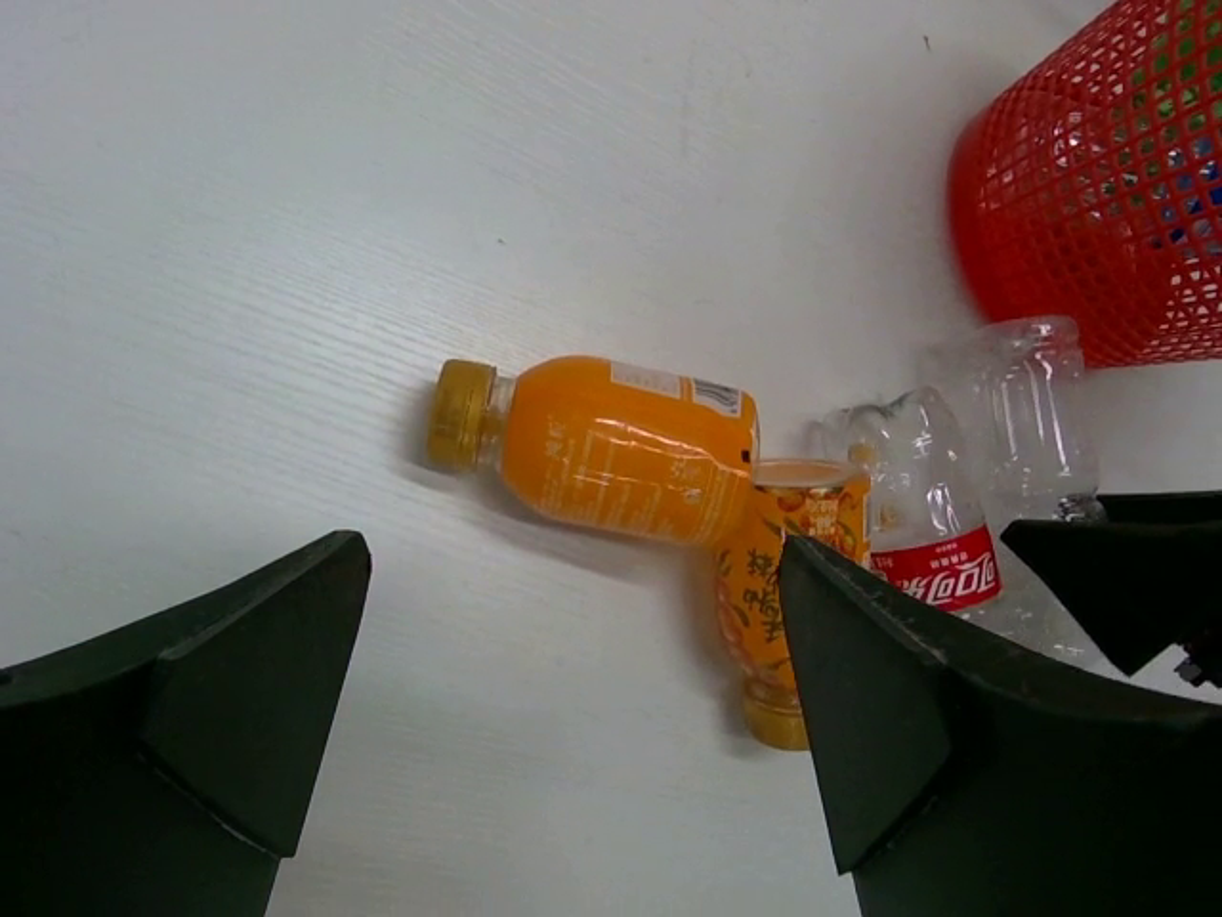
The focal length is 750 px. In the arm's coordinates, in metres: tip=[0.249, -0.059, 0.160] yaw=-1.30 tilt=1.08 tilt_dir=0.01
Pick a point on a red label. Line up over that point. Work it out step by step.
Red label: at (948, 574)
Where the gripper would land: (409, 558)
Gap right in the picture ~ 0.223 m
Gap up in the picture ~ -0.005 m
Picture right, in the arm's axes = (cos(yaw), sin(yaw)) = (cos(-1.30), sin(-1.30)) = (0.267, -0.964)
Picture up, in the arm's axes = (-sin(yaw), cos(yaw)) = (0.964, 0.267)
Move = gap right * picture right + gap up * picture up = 0.223 * (0.267, -0.964) + (-0.005) * (0.964, 0.267) = (0.055, -0.216) m
Goal = tip + move = (0.249, -0.059) + (0.055, -0.216) = (0.304, -0.275) m
Distance to move = sqrt(0.055**2 + (-0.216)**2) = 0.223 m
Lined up already (within 0.02 m)? 0.223 >= 0.02, so no
